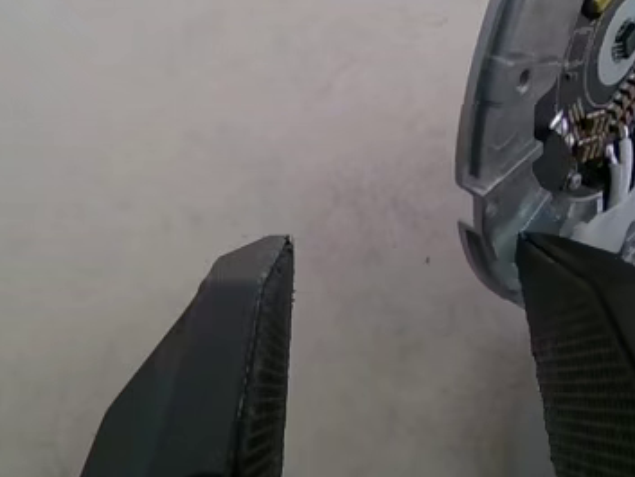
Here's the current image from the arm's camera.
Straight-line distance, the lid at [632, 27] to the spot at pixel [614, 368]: 0.06 meters.
Straight-line distance, the spot at pixel [495, 6] to the spot at pixel [598, 323]: 0.04 meters.
Straight-line distance, the spot at pixel [157, 148] to the spot at pixel [236, 76]: 0.04 meters.
Straight-line distance, the spot at pixel [177, 339] to the spot at pixel [191, 17]: 0.20 meters.
The z-distance from the camera to the lid at [632, 27] is 0.11 meters.
